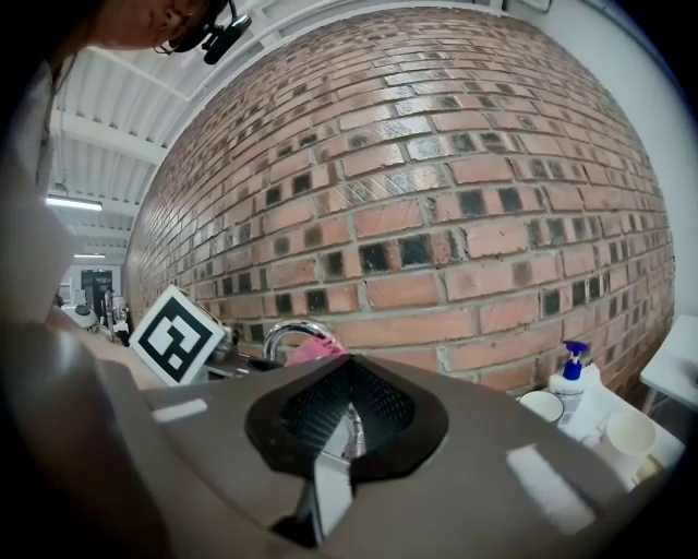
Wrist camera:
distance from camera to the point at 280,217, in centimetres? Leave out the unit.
32.5
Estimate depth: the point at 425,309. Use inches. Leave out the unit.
9.5
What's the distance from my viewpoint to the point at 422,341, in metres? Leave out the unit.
0.243
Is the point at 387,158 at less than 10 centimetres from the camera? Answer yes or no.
No.
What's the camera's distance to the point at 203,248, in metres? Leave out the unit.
0.430
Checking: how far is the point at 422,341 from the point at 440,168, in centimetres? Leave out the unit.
28.9
